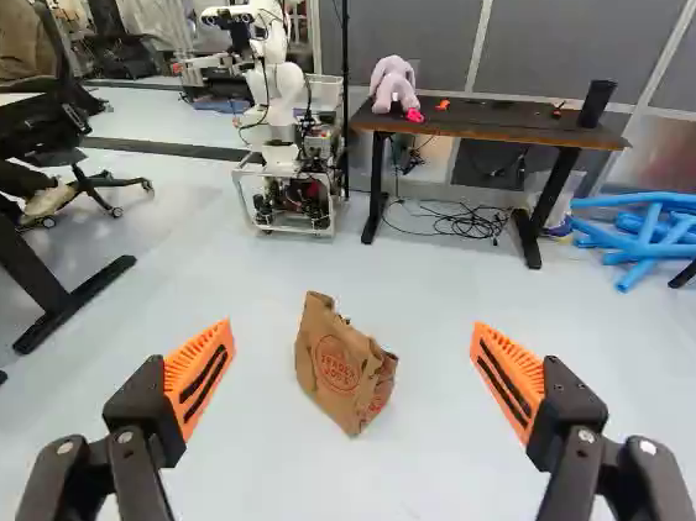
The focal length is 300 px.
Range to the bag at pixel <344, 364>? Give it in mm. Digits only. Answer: 853
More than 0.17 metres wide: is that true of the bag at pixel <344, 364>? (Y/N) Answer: Y
